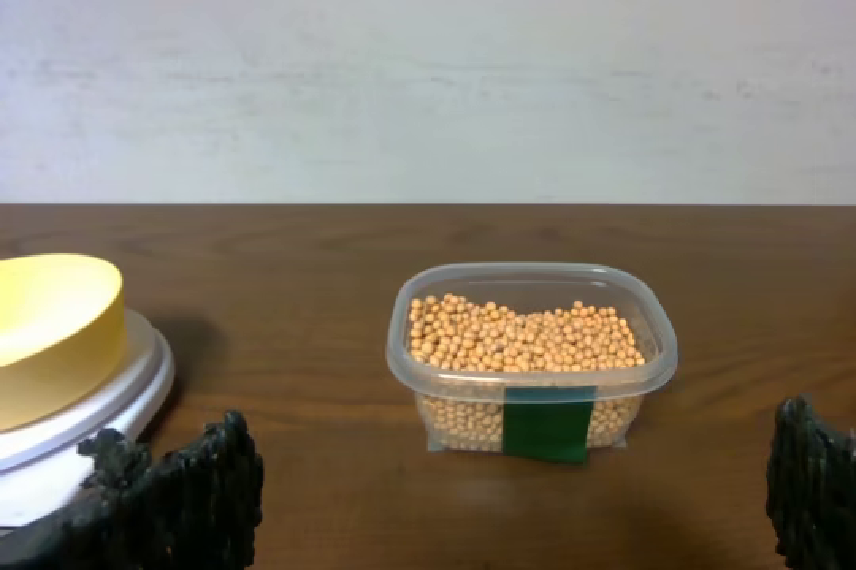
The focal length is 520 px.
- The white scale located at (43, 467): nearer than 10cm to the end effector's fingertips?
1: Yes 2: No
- 2
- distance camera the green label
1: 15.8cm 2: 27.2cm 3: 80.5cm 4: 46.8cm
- 2
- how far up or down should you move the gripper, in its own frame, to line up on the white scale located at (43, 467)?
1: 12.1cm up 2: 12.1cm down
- 2
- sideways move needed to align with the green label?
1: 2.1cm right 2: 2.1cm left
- 1
